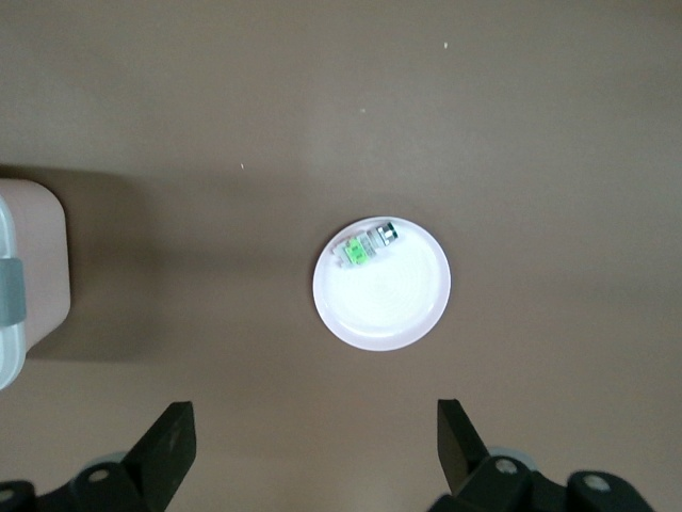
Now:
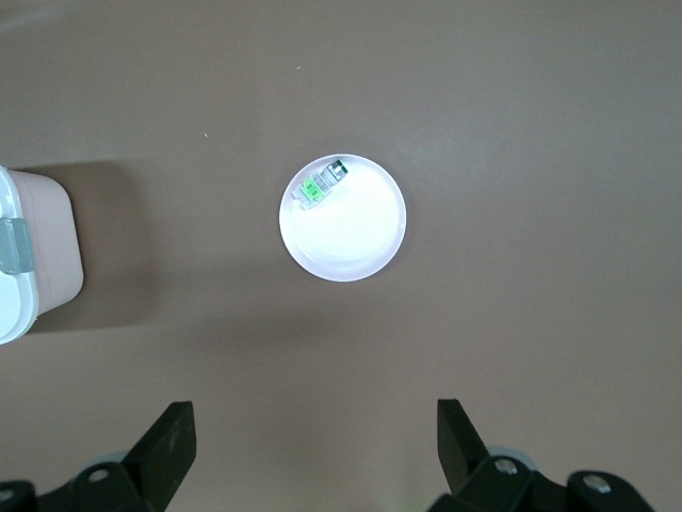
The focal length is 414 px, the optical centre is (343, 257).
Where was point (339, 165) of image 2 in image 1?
[390, 230]
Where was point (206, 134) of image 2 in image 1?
[242, 165]
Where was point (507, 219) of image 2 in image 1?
[547, 307]
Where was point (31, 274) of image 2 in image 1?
[20, 325]
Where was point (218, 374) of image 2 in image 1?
[215, 424]
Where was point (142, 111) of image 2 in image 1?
[169, 123]
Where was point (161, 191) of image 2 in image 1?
[179, 220]
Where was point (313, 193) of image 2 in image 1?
[358, 256]
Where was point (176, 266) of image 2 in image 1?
[184, 305]
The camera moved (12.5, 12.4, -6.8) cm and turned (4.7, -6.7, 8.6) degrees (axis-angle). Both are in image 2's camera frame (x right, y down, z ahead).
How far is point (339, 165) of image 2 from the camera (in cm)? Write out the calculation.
Same point in image 1: (390, 230)
Lens distortion: small
Corrected for the turn = (390, 230) rotated by (-4.7, 6.7, -8.6) degrees = (437, 253)
Disparity in x = 437 − 339 = 98 px
Pixels from centre = 437 − 343 = 94 px
Depth = (focal length × move right − pixels from centre × move ahead) ÷ disparity = (414 × 12.5 − 94 × (-6.8)) ÷ 98 = (5175 − (-639.2)) ÷ 98 = 5814.2 ÷ 98 = 59.3 cm
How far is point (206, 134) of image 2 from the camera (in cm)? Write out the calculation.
Same point in image 1: (242, 165)
Lens distortion: small
Corrected for the turn = (242, 165) rotated by (-4.7, 6.7, -8.6) degrees = (283, 214)
Disparity in y = 214 − 134 = 80 px
Pixels from centre = 214 − 257 = -43 px
Depth = (focal length × move down − pixels from centre × move ahead) ÷ disparity = (414 × 12.4 − (-43) × (-6.8)) ÷ 80 = (5133.6 − 292.4) ÷ 80 = 4841.2 ÷ 80 = 60.5 cm
